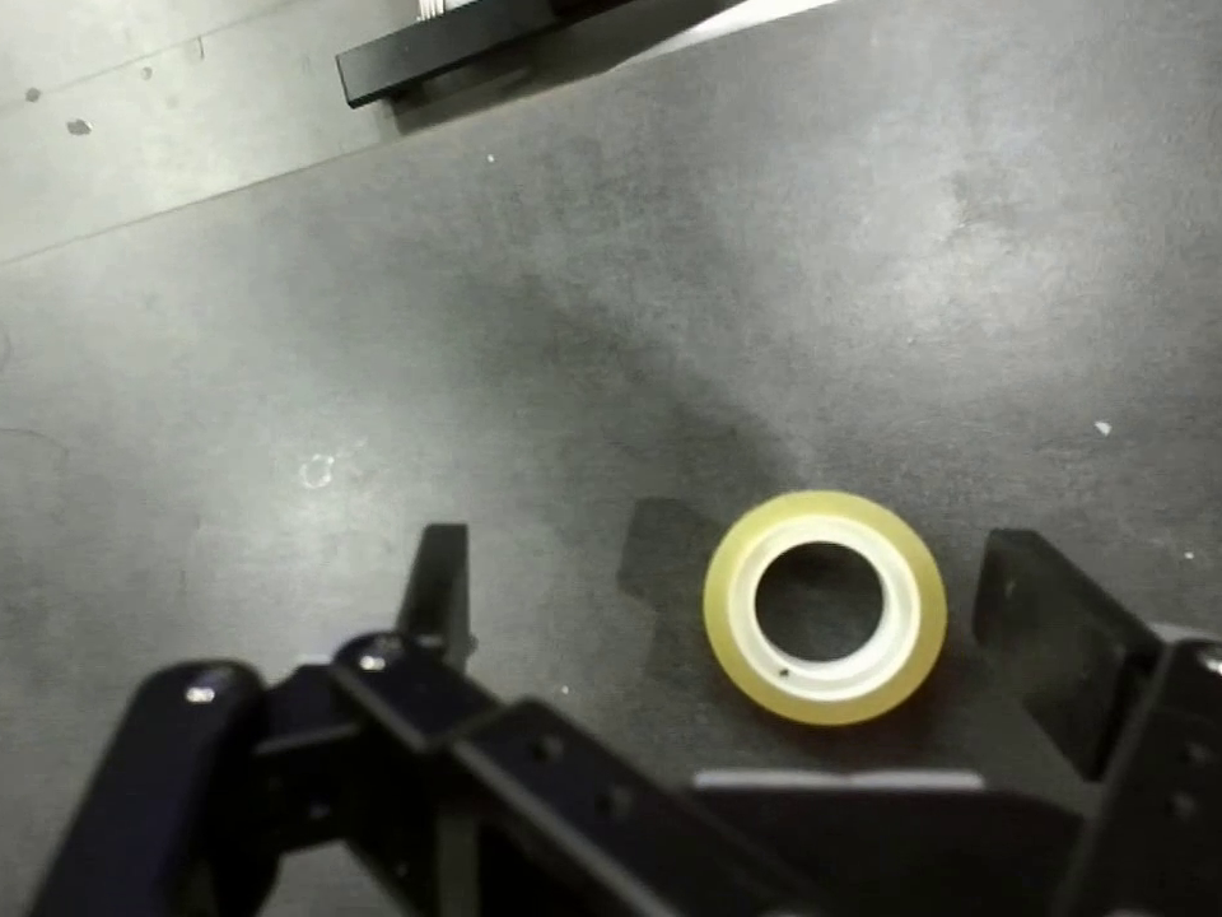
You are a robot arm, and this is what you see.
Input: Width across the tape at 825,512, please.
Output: Roughly 1.9 in
